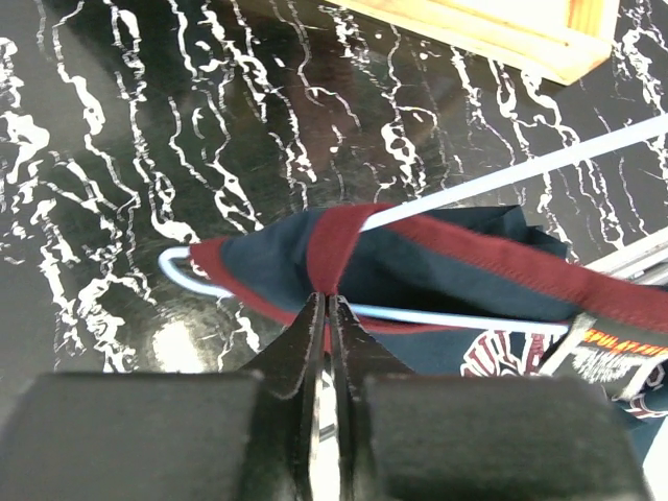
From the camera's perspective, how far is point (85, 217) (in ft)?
1.09

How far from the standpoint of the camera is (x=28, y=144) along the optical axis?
32.9 cm

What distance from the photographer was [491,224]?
391mm

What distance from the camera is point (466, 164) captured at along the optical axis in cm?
39.8

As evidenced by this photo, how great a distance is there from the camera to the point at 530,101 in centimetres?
41.9

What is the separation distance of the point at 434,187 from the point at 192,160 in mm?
223

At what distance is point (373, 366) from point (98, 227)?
0.32m

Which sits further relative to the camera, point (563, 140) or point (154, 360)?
point (563, 140)

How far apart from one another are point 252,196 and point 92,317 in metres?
0.16

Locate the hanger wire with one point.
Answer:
(502, 175)

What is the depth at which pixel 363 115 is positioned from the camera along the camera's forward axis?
0.38 meters

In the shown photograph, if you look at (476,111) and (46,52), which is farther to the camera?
(476,111)

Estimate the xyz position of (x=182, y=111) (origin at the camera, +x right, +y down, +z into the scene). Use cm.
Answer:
(-13.5, -12.6, 35.4)

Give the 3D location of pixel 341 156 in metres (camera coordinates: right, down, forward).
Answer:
(0.006, -0.091, 0.376)

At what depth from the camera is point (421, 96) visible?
15.63 inches

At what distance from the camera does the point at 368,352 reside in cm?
9.4

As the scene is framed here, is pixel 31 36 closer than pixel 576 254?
Yes

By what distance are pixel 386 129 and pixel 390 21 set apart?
11.2cm
